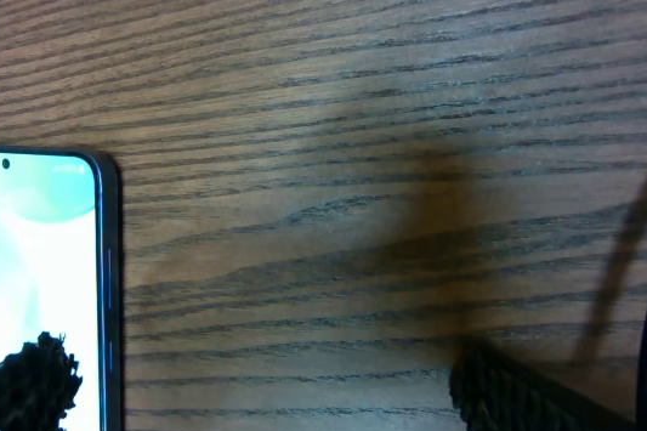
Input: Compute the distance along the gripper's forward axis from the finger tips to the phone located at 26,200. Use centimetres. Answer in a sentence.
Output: Moving straight along its axis, the tool tip reaches the level of the phone located at 26,200 after 4.3 centimetres.
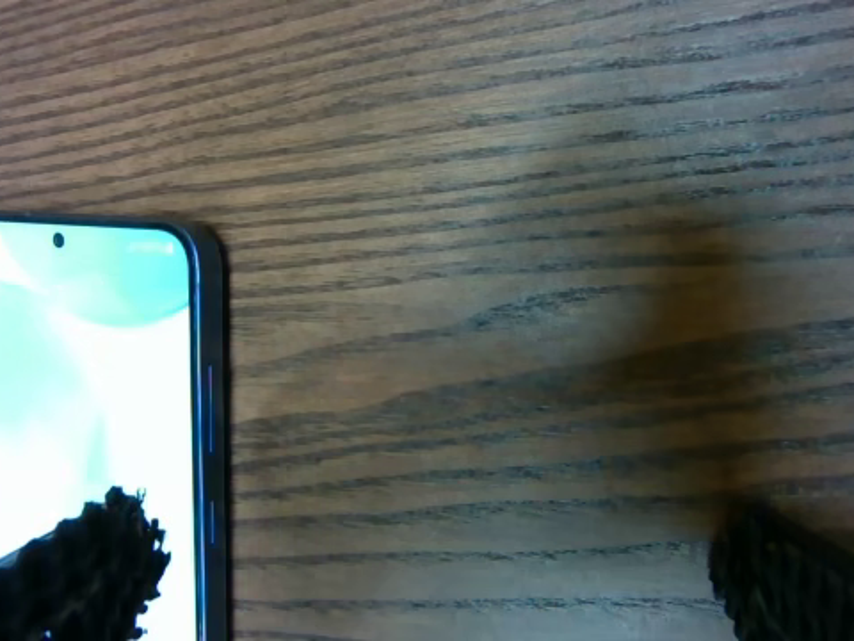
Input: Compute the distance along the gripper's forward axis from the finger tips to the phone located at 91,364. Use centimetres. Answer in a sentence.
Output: Moving straight along its axis, the tool tip reaches the level of the phone located at 91,364 after 3.8 centimetres.
